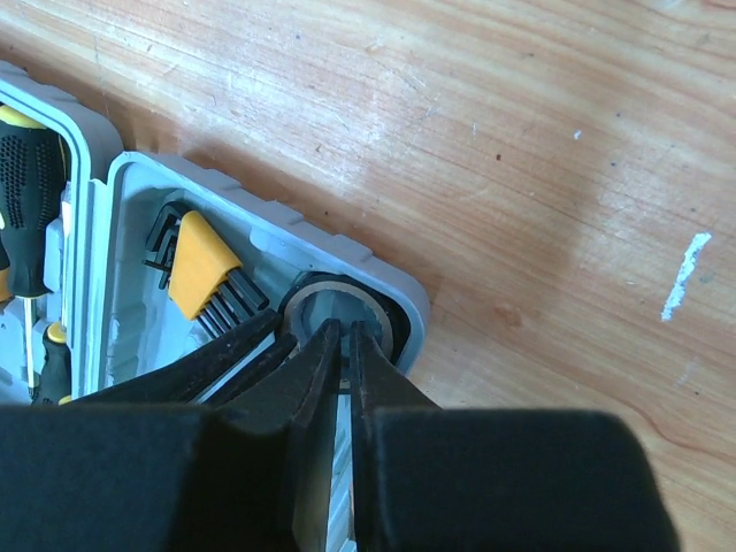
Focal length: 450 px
[INFO] camera-to-case at 247,211 distance: 13.7 cm
[INFO] est. distance the surface at 299,276 to the case at 247,211: 2.8 cm
[INFO] measured depth of the surface at 576,342: 13.6 cm
[INFO] nearest to cam (the surface at 288,254|the surface at 462,79): The surface at 462,79
[INFO] range to the surface at 221,139: 15.8 cm
[INFO] the surface at 299,276 camera range: 15.0 cm
[INFO] distance from the surface at 288,254 to the surface at 24,20: 14.6 cm
[INFO] measured depth of the surface at 99,363: 19.5 cm
